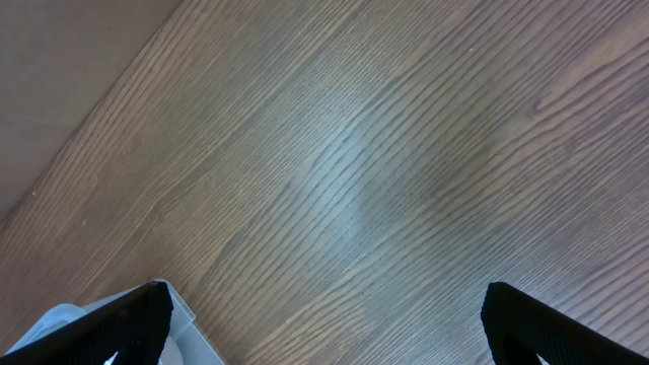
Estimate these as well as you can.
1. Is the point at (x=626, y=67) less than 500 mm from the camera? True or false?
true
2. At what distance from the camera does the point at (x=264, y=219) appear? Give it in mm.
398 mm, roughly.
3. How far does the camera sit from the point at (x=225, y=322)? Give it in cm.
41.7 cm or so.
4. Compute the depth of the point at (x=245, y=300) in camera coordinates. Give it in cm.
41.0 cm.
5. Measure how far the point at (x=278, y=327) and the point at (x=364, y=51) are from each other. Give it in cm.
34.1 cm or so.
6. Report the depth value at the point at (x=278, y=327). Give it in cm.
Around 40.3 cm.
